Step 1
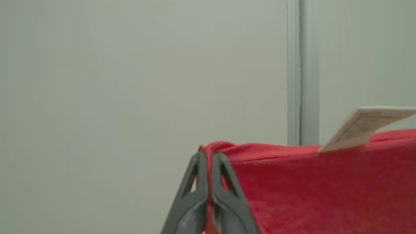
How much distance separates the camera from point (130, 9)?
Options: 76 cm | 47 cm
47 cm
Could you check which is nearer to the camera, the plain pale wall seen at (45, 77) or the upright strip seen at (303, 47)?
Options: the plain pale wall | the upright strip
the plain pale wall
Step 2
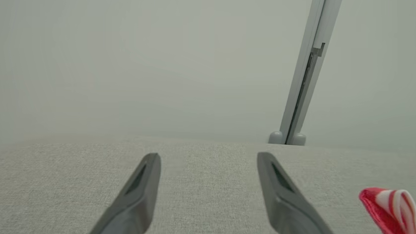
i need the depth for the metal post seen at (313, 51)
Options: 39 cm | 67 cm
67 cm
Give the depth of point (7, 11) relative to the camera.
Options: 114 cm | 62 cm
62 cm
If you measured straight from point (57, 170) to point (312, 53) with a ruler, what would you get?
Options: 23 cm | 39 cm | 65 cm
65 cm
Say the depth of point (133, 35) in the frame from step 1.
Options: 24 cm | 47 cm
47 cm
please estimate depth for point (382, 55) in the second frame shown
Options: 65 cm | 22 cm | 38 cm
65 cm
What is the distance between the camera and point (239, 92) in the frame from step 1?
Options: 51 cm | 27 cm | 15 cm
51 cm
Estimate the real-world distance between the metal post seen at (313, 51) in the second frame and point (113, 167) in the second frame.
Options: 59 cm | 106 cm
59 cm
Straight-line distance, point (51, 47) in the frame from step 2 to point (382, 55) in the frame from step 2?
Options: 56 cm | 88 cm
88 cm
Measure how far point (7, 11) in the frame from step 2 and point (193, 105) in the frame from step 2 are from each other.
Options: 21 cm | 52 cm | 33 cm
52 cm
